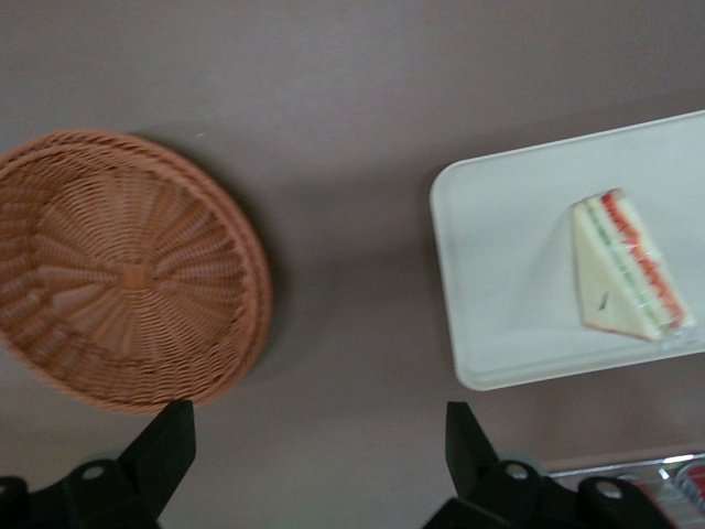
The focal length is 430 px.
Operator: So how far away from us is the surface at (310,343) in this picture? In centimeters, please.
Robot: 48.6 cm
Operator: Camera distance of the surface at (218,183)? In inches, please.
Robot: 16.6 in
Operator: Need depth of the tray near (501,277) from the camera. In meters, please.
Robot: 0.458 m
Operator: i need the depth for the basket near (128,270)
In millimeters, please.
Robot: 442 mm
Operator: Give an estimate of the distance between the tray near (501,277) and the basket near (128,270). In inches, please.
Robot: 15.5 in
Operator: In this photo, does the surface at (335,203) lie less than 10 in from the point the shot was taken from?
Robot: nope
